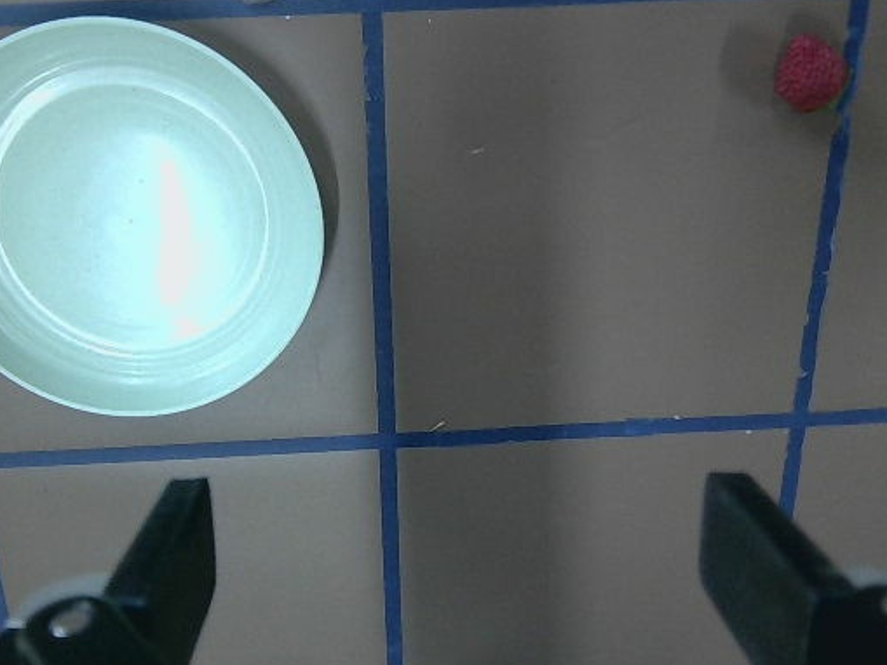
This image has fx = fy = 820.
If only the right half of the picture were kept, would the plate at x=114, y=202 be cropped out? yes
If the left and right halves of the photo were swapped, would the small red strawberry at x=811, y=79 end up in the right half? no
